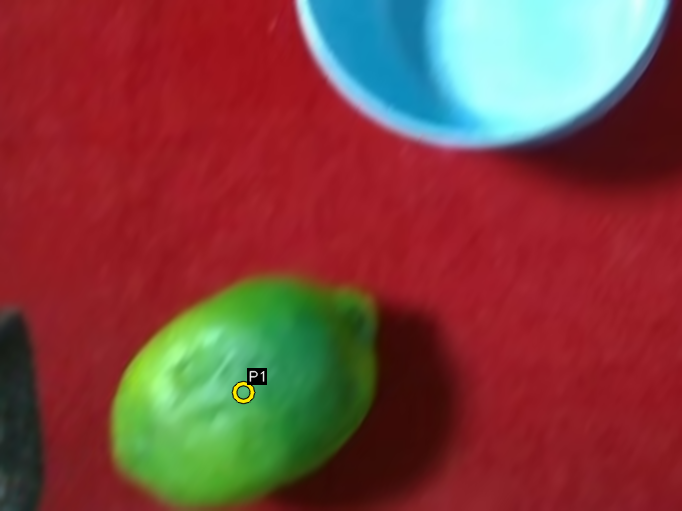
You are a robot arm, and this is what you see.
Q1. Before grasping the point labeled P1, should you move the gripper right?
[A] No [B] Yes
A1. [A]

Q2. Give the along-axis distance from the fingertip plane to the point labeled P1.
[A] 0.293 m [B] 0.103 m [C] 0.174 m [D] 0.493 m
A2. [C]

